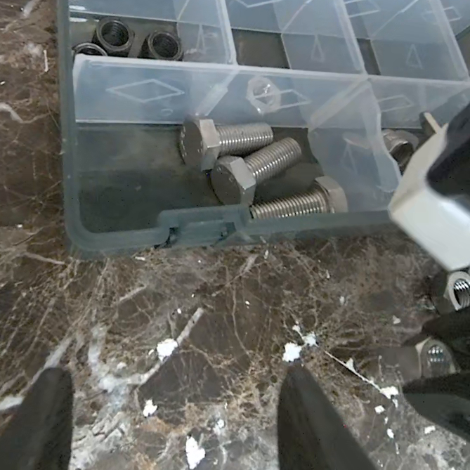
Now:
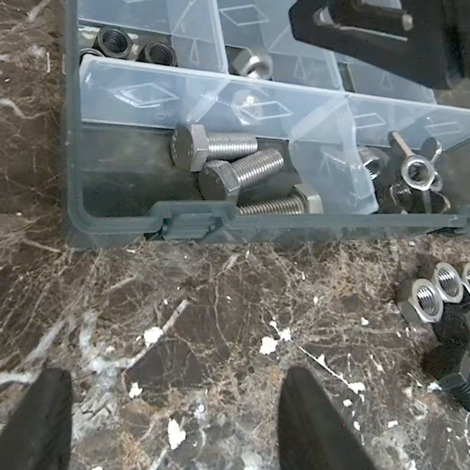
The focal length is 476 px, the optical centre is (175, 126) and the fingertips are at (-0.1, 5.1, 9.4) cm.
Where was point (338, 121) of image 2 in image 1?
[361, 106]
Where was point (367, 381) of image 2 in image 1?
[400, 384]
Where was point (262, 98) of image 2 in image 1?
[277, 86]
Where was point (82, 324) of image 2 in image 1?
[91, 340]
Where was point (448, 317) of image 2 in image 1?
out of view
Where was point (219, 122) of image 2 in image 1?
[231, 113]
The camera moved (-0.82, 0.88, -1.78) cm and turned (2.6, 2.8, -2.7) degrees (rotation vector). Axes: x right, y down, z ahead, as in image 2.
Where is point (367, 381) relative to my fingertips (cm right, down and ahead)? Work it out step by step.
Match in image 1: (400, 384)
Lens distortion: small
Without the rotation = (400, 384) rotated by (-2.6, -2.8, 2.7) degrees = (365, 417)
Shift in y = 417 − 381 = 36 px
Pixels from centre = 417 − 126 = 291 px
Depth = (focal length × move down − pixels from centre × move ahead) / shift = (476 × 0.88 − 291 × (-1.78)) / 36 = (418.88 − (-517.98)) / 36 = 936.86 / 36 = 26.0 cm
Right of the camera ≈ 10.5 cm
Down from the camera ≈ 13.1 cm
Offset = (right, down, depth) − fingertips = (10.5, 13.1, 26.0) − (-0.1, 5.1, 9.4) = (10.6, 8.0, 16.6) cm
Is that point where the fingertips would close? no
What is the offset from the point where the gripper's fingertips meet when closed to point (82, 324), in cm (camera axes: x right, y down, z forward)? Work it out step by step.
Match in image 1: (91, 340)
Lens distortion: small
Without the rotation = (91, 340) rotated by (-2.6, -2.8, 2.7) degrees = (54, 364)
Shift in y = 364 − 324 = 40 px
Pixels from centre = 364 − 126 = 238 px
Depth = (focal length × move down − pixels from centre × move ahead) / shift = (476 × 0.88 − 238 × (-1.78)) / 40 = (418.88 − (-423.64)) / 40 = 842.52 / 40 = 21.1 cm
Right of the camera ≈ -4.1 cm
Down from the camera ≈ 8.2 cm
Offset = (right, down, depth) − fingertips = (-4.1, 8.2, 21.1) − (-0.1, 5.1, 9.4) = (-4.0, 3.1, 11.7) cm
Is that point where the fingertips would close? no
